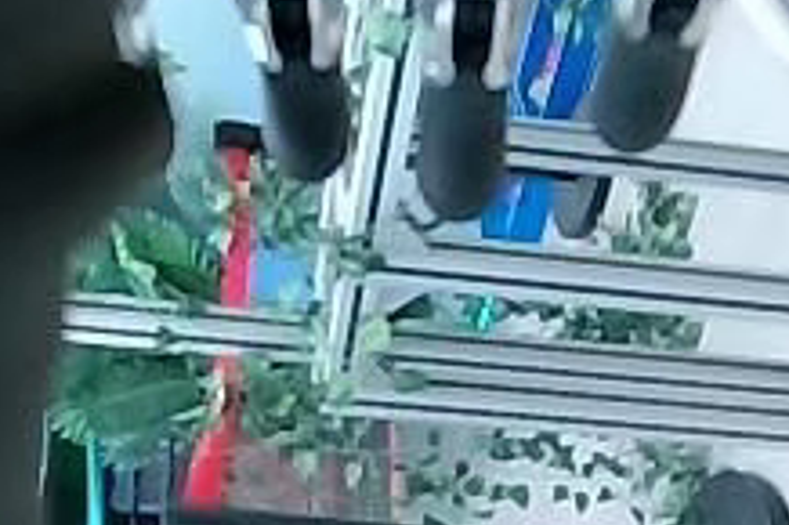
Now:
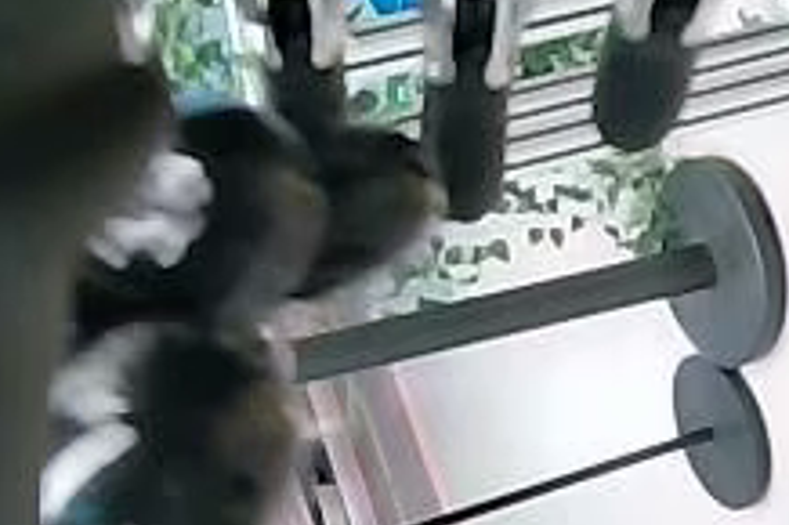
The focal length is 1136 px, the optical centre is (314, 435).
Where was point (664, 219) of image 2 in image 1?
[692, 520]
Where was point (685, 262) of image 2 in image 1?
out of view
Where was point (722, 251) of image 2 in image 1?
out of view
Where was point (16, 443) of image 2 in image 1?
on the gripper
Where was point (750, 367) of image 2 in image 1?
out of view
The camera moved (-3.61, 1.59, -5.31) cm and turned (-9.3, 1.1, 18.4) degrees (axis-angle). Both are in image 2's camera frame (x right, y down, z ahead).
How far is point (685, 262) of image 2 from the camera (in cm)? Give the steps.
Match in image 1: out of view, so can't triangulate
Depth ~ 185.0 cm
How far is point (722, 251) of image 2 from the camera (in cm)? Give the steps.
Match in image 1: out of view, so can't triangulate
Depth ~ 176.7 cm
